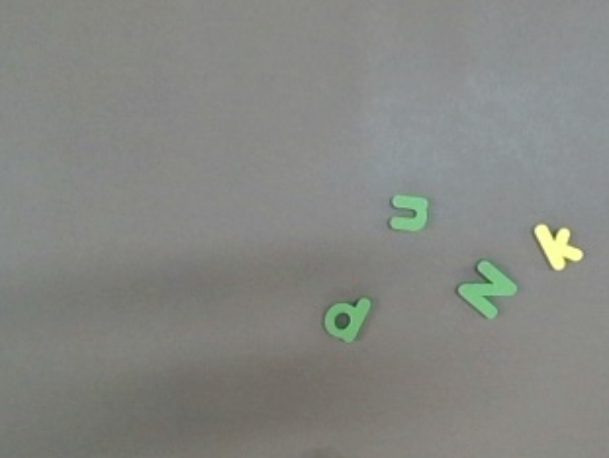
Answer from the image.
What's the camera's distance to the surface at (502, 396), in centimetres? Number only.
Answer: 51.4
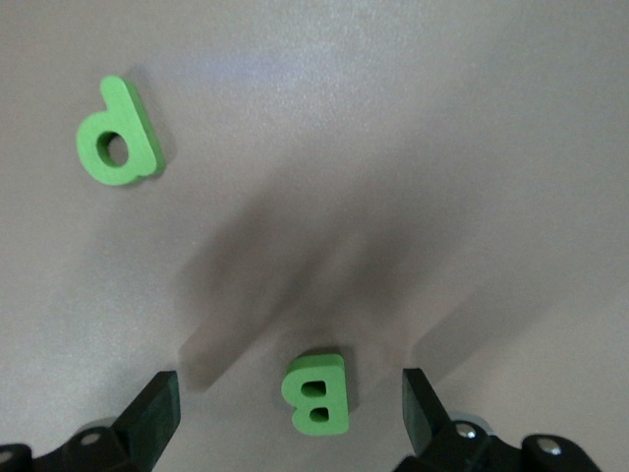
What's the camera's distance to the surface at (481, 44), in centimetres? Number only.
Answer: 12.3
